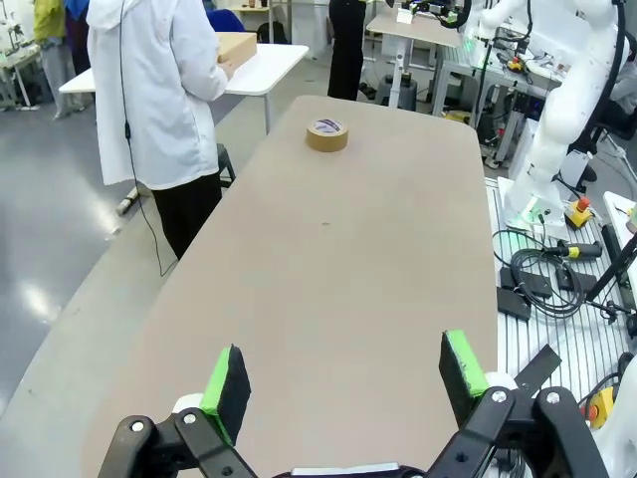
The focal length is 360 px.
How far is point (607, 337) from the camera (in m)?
0.705
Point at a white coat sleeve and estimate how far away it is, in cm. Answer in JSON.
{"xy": [193, 37], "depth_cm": 77.7}
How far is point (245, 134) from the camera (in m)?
2.566
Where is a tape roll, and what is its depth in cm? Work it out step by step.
Position in the image: (325, 136)
Edges: (307, 135), (347, 135)
Size in the image = 347 − 307 = 40 px
Actual size ≈ 10.5 cm
Distance from the camera = focal length × actual size ÷ size in the image = 360 × 10.5 ÷ 40 = 94.5 cm
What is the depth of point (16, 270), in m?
1.679
